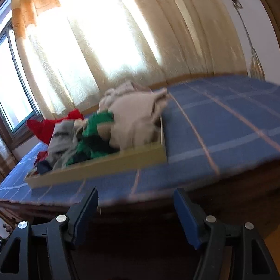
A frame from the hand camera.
The depth of the blue checked cloth @ (226, 123) is 20.3 cm.
In terms of distance to the camera, between the worktop @ (238, 178) and the point at (235, 86) the larger belongs to the point at (235, 86).
The blue checked cloth @ (226, 123) and the point at (57, 209) are 30.4 cm apart.
The estimated depth of the point at (134, 211) from the camera is 14.4 cm.
Along the camera's viewing axis, the point at (57, 209) is 17.3 cm out.
In camera coordinates, the point at (149, 109) has a depth of 22.3 cm.
The vector from the worktop @ (238, 178) to the point at (227, 193) has a length of 1.8 cm.
